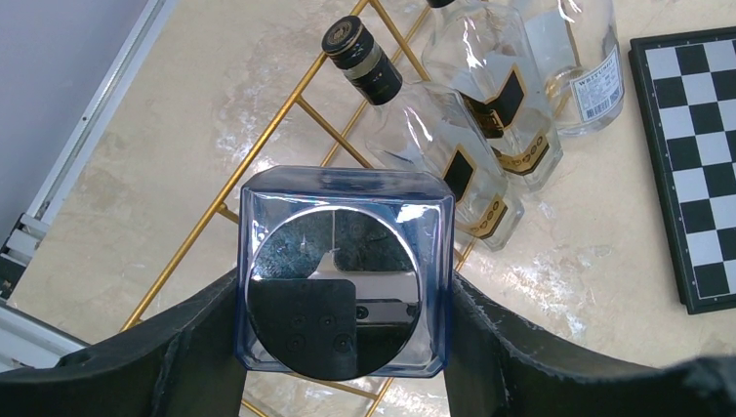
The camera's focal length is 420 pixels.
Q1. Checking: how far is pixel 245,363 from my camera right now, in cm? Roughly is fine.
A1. Maybe 12cm.

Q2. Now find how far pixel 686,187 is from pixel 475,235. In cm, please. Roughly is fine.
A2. Approximately 27cm.

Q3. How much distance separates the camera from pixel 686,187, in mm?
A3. 464mm from the camera.

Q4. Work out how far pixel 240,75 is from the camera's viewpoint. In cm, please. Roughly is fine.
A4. Roughly 48cm.

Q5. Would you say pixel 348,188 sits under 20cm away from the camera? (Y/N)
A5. Y.

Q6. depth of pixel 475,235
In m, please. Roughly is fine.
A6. Pixel 475,235 sits about 0.40m away.

